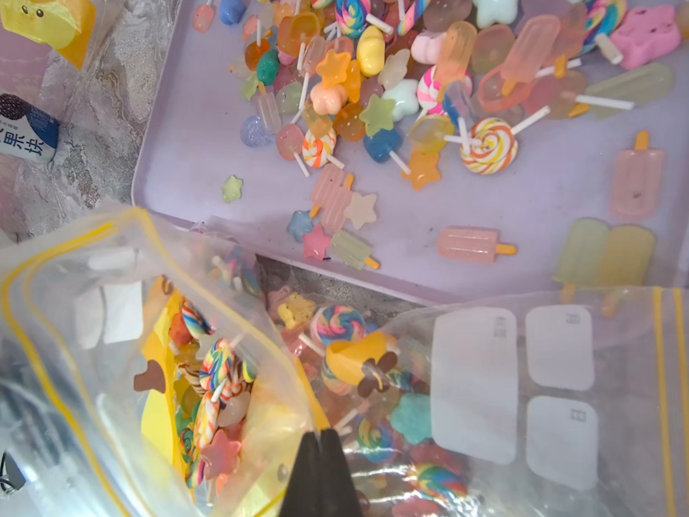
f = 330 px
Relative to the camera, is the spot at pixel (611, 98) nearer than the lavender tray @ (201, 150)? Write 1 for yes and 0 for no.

1

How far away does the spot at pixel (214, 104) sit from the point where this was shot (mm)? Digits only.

286

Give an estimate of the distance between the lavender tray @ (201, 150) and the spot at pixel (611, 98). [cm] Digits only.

27.6

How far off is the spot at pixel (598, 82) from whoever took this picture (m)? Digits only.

0.161

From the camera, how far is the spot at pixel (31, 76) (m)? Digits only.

0.513

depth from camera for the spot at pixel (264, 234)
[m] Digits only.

0.240

